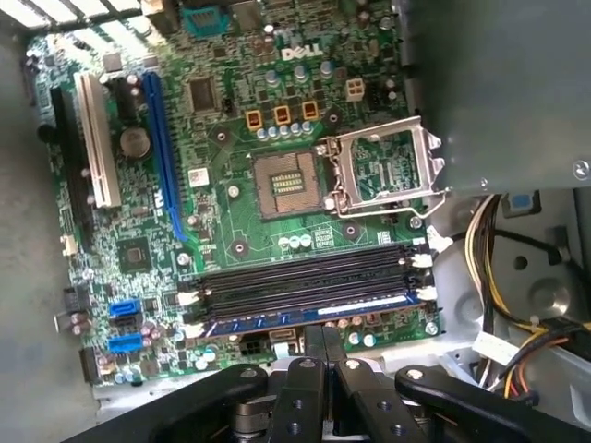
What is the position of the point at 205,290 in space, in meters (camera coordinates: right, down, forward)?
(-0.060, 0.043, 0.241)

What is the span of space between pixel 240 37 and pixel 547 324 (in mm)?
262

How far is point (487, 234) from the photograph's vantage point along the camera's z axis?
0.237m

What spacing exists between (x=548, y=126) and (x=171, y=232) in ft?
0.704

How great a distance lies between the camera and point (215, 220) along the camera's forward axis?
246 millimetres

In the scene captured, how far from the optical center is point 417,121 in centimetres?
21.6

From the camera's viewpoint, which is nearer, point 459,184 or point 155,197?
point 459,184

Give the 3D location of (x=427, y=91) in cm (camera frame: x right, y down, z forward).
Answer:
(8.2, -8.4, 22.7)

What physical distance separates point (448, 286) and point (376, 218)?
0.072m

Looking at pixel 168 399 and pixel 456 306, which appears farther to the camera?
pixel 456 306

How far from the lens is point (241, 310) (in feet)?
0.792

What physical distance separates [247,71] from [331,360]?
194mm

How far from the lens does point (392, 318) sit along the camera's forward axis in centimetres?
24.7

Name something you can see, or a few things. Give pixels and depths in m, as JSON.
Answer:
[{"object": "ram", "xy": [314, 311], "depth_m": 0.229}]

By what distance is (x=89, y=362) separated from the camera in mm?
249

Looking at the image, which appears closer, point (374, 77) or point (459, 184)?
point (459, 184)

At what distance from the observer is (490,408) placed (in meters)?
0.089

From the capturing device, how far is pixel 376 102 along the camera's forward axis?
23.4 cm
